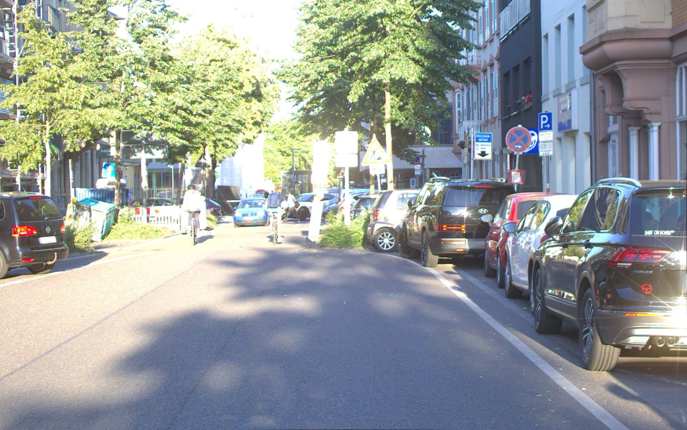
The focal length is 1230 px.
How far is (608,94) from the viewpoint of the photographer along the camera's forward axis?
31574 millimetres

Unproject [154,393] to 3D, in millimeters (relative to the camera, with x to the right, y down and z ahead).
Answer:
(-1442, 1404, 9463)

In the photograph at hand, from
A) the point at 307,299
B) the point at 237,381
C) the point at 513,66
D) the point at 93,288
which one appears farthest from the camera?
the point at 513,66

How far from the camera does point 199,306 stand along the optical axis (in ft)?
54.8

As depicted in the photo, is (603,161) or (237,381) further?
(603,161)

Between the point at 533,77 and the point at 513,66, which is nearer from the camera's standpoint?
the point at 533,77

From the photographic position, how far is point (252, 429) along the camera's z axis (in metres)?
8.01

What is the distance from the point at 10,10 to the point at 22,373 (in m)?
35.4

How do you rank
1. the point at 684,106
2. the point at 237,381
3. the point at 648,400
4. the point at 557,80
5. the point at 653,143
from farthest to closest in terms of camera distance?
1. the point at 557,80
2. the point at 653,143
3. the point at 684,106
4. the point at 237,381
5. the point at 648,400

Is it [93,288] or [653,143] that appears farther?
[653,143]

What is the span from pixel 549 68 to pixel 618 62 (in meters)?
15.3

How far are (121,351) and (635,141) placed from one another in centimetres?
1920

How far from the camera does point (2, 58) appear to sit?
41010mm

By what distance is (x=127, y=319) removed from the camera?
15024 mm

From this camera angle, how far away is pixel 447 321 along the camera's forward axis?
14.8 m

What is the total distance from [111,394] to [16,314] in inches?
292

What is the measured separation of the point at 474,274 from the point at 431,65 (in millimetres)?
13104

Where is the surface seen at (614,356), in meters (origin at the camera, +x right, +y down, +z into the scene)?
(2.26, 1.20, 10.14)

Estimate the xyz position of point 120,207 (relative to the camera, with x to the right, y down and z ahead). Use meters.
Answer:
(-7.80, -0.12, 43.24)

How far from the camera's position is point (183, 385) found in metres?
9.93

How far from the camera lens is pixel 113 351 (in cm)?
1204

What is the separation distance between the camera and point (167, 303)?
1724 cm

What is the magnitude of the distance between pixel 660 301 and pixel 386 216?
20261 millimetres
